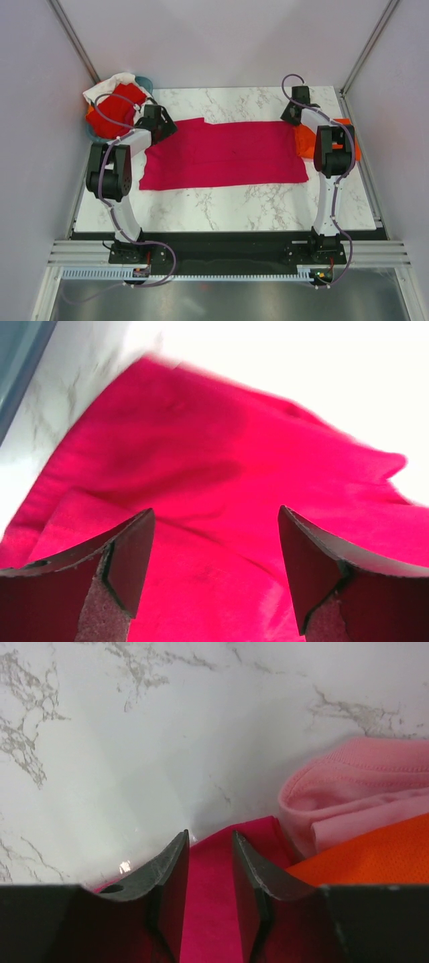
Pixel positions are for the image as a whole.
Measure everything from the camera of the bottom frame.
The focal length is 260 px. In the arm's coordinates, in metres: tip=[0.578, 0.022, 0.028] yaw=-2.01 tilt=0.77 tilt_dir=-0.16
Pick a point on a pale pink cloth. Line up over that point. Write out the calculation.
Pale pink cloth: pixel (355, 786)
Where the gripper would land: (213, 836)
Error right in the picture ≈ 0.072 m
Error up in the picture ≈ 0.032 m
Picture right, in the arm's axes = (cos(yaw), sin(yaw)) = (cos(-2.01), sin(-2.01)) = (-0.425, -0.905)
Picture up, in the arm's axes = (-sin(yaw), cos(yaw)) = (0.905, -0.425)
Move = error right * picture right + error up * picture up = 0.072 * (-0.425, -0.905) + 0.032 * (0.905, -0.425) = (-0.002, -0.079) m
New position = tip + move = (0.578, 0.022) + (-0.002, -0.079) = (0.576, -0.057) m
Length of the move = sqrt((-0.002)^2 + (-0.079)^2) = 0.079 m
Lined up to begin with (within 0.02 m)? 0.079 >= 0.02, so no
